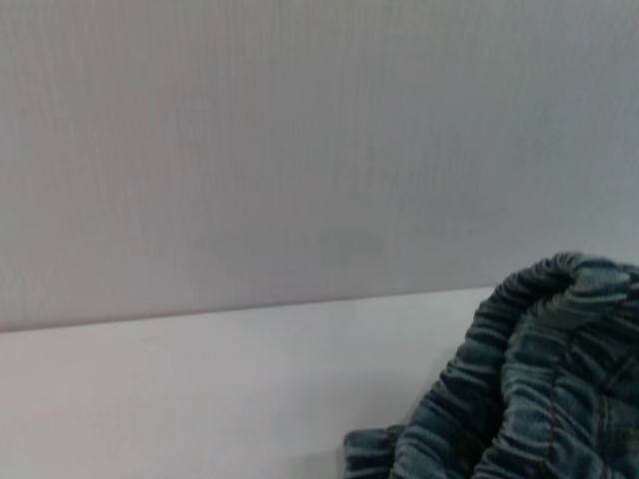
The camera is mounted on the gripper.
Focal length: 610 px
- Where along the depth axis is the surface at (x=30, y=242), counting from the camera?
A. 18.6 centimeters
B. 30.3 centimeters
C. 11.4 centimeters
- B
- depth of the surface at (x=283, y=455)
A. 27.8 centimeters
B. 14.4 centimeters
- A
- If I'm looking through this camera, how far away is the surface at (x=233, y=172)?
A. 29.6 centimeters
B. 15.7 centimeters
- A
